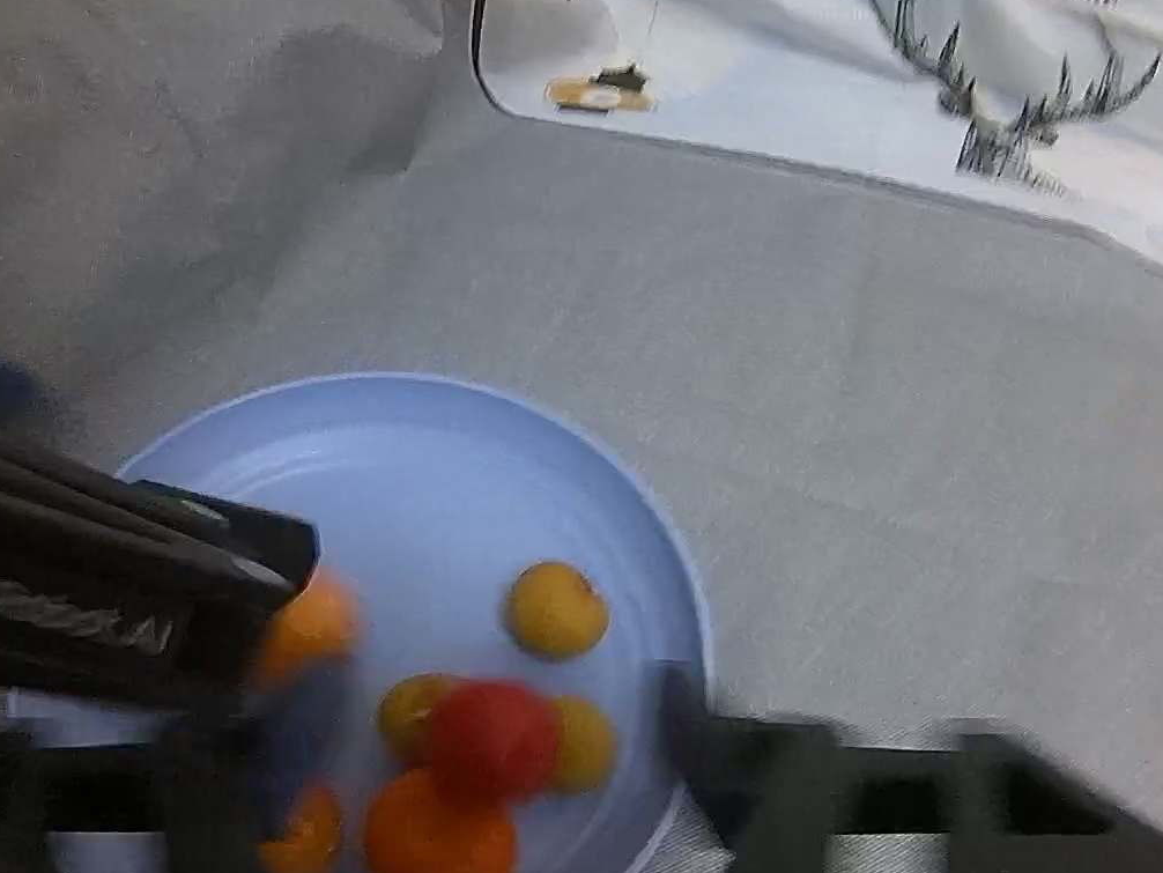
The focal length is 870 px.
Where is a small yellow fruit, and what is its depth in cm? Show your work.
Pixel: (554, 612)
Edges: (521, 573), (584, 653)
Size in the image = sqrt((584 - 521)^2 + (653 - 573)^2) = 102 px
Real size ≈ 2.8 cm
Depth = focal length * real size / size in the image = 870 * 2.8 / 102 = 23.9 cm
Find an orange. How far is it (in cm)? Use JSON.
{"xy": [432, 851], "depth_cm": 18.4}
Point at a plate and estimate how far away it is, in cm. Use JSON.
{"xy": [432, 492], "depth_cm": 27.3}
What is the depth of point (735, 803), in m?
0.08
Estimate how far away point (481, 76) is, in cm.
43.2
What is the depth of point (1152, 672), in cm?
22.4
